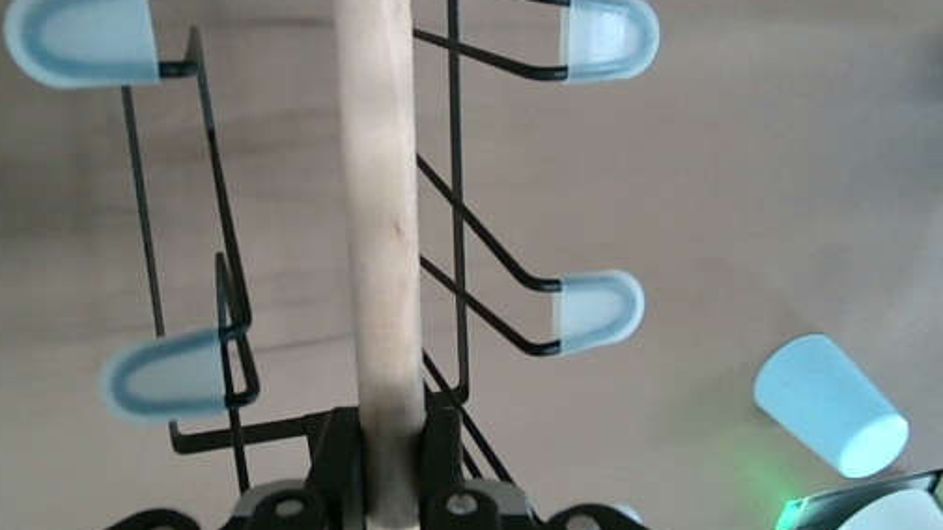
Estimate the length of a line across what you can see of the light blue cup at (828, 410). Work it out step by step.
Real size: about 6.4 cm
Endpoints: (800, 439), (864, 376)
Size in the image = sqrt((864 - 800)^2 + (439 - 376)^2) = 90 px
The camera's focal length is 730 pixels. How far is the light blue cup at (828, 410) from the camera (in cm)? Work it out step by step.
Depth = focal length * real size / size in the image = 730 * 6.4 / 90 = 51.9 cm
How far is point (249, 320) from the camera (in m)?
0.321
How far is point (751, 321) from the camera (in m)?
0.525
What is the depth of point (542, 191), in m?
0.416
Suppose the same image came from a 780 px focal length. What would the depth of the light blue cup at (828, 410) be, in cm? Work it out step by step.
Depth = focal length * real size / size in the image = 780 * 6.4 / 90 = 55.5 cm
